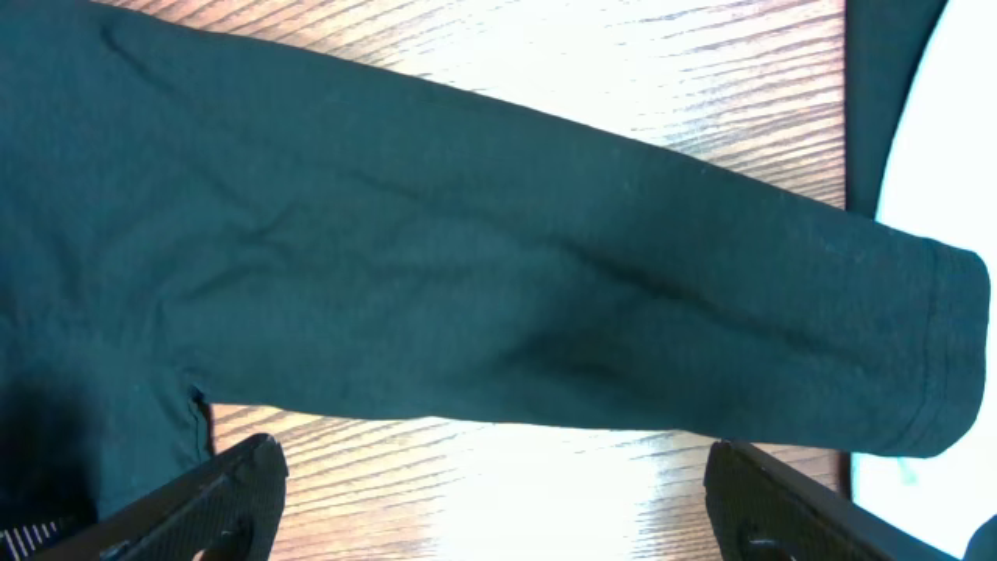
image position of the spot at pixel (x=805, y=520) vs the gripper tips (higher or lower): lower
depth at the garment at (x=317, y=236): 11 inches
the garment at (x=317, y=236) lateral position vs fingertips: 4 inches left
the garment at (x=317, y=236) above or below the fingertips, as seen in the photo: above
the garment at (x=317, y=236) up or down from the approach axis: down
